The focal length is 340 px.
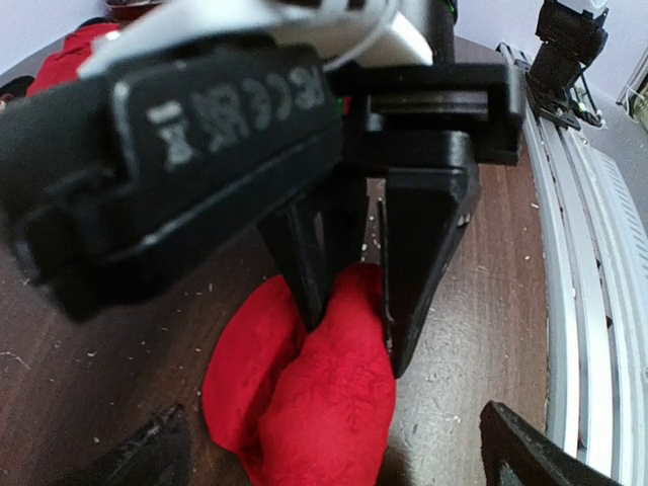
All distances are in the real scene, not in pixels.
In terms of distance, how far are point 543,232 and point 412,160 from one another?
183 millimetres

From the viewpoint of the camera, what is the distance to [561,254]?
198 mm

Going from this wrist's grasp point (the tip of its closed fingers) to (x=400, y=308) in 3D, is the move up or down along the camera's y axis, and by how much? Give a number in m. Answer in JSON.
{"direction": "up", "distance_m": 0.035}

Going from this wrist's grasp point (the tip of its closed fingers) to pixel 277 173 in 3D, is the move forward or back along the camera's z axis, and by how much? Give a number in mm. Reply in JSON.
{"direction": "back", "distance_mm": 50}

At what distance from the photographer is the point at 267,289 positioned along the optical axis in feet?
0.488

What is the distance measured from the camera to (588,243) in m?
0.211

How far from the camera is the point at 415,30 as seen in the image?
6.7 centimetres

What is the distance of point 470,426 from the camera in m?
0.130

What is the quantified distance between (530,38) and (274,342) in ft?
2.302

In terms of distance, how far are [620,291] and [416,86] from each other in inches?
8.93

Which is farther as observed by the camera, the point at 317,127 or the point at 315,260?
the point at 315,260

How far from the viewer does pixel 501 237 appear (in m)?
0.199

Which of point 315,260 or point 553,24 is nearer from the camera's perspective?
point 315,260

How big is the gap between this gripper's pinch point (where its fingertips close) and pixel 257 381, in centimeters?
4.1

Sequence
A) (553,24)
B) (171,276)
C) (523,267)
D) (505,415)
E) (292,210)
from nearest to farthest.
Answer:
(171,276)
(505,415)
(292,210)
(523,267)
(553,24)

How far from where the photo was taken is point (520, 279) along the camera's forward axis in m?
0.182

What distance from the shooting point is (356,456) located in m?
0.087

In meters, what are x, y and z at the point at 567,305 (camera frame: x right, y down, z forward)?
(0.144, 0.032, 0.175)

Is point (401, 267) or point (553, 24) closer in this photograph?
point (401, 267)

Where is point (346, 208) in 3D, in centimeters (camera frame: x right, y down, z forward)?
(0.5, -1.8, 13.7)

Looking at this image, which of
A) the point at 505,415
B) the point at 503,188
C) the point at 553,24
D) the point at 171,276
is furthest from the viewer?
the point at 553,24

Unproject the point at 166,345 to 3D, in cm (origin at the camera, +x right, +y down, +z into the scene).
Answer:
(-7.4, 4.1, 13.5)

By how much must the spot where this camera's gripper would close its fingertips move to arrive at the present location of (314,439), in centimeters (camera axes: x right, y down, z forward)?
(-0.6, 0.0, -0.8)

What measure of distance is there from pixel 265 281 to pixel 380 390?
7.5cm

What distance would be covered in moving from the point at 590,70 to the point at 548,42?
255 mm

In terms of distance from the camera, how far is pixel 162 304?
0.146 meters

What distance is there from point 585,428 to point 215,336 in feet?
0.637
